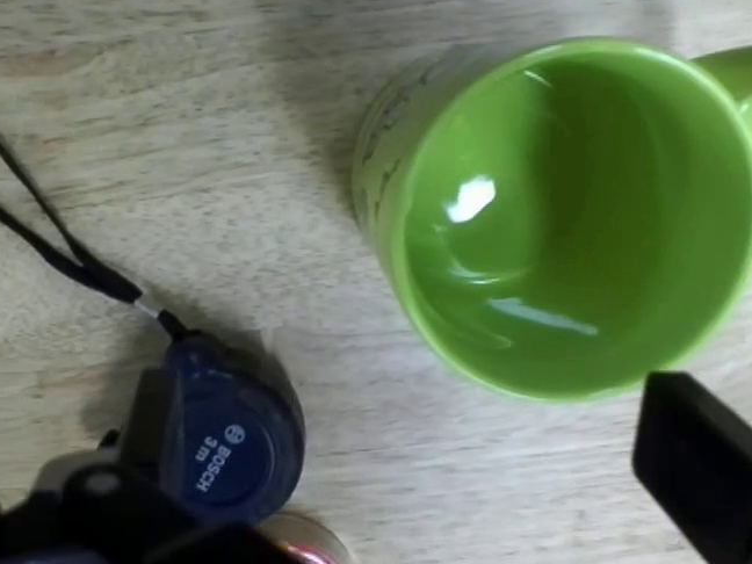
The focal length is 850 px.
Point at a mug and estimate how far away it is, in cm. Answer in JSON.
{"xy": [562, 192], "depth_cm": 27.9}
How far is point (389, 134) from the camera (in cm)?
22.3
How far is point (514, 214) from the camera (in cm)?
28.5
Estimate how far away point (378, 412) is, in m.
0.31
